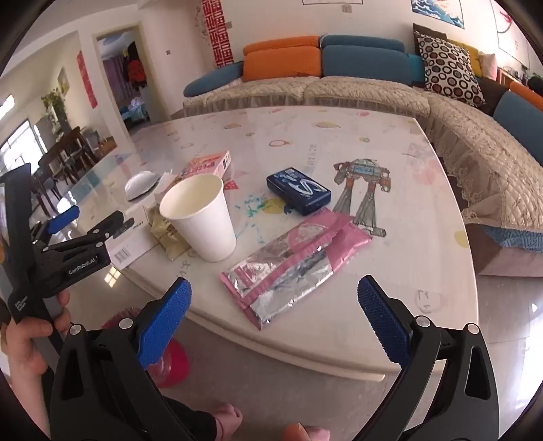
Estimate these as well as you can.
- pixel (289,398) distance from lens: 16 inches
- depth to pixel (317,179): 13 inches
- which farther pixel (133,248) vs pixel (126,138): Pixel (126,138)
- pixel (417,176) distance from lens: 12 inches
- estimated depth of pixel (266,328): 7 inches
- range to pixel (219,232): 8 inches
